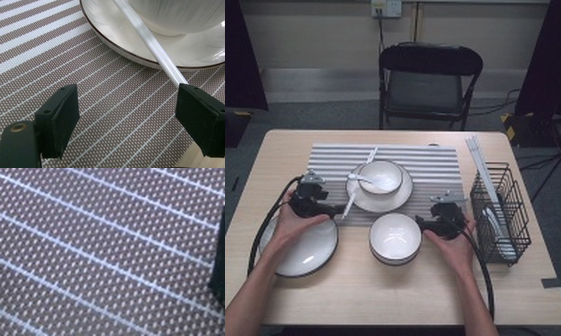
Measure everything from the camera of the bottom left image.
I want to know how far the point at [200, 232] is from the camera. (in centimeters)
11.8 centimeters
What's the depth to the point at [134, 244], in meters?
0.114 meters
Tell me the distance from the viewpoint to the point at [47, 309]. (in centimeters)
10.4 centimeters
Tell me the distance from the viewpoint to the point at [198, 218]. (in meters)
0.120 meters
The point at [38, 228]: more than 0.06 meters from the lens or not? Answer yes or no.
yes
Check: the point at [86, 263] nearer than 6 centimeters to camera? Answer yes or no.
no
